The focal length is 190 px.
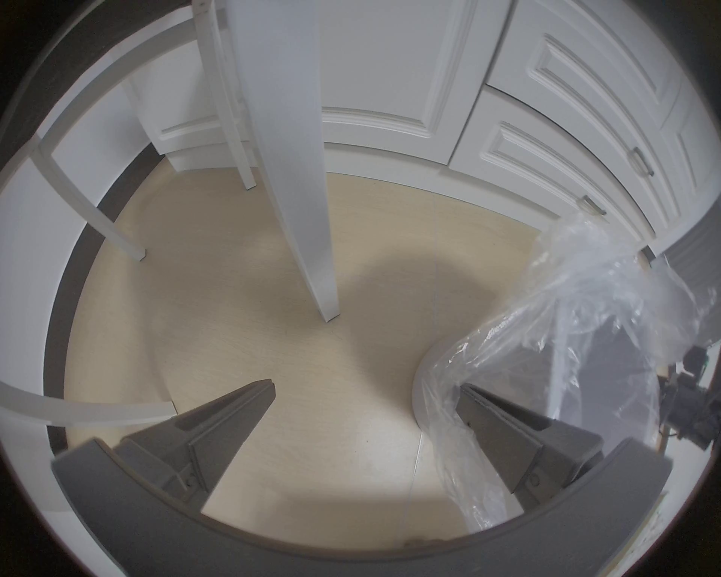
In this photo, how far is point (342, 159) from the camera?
389 millimetres

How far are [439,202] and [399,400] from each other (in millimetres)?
418

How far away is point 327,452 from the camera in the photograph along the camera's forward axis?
0.224m

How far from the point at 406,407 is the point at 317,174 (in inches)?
11.78

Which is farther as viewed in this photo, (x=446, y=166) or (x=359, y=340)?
(x=446, y=166)

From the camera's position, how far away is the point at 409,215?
0.392 meters

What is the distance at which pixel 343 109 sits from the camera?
0.905 feet

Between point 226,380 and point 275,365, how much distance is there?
0.087 metres

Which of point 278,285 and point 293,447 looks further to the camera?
point 278,285

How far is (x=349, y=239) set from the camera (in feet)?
1.169

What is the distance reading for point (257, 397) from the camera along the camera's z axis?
0.077 meters

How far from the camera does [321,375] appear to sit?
0.868ft

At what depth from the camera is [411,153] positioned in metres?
0.336

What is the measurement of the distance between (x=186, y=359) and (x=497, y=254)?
64.1 centimetres

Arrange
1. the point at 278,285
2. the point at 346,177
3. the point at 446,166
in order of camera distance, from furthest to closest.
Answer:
the point at 346,177 → the point at 446,166 → the point at 278,285

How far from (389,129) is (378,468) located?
56.4cm

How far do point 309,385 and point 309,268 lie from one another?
0.198 metres

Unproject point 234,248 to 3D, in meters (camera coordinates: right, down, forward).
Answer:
(-0.240, -0.079, 0.332)

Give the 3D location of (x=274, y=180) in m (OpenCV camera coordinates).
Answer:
(-0.034, -0.043, 0.067)

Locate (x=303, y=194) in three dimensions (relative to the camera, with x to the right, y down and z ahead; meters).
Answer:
(-0.025, -0.042, 0.080)

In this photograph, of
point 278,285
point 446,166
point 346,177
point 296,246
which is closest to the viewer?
point 296,246

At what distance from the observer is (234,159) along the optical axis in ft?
1.028
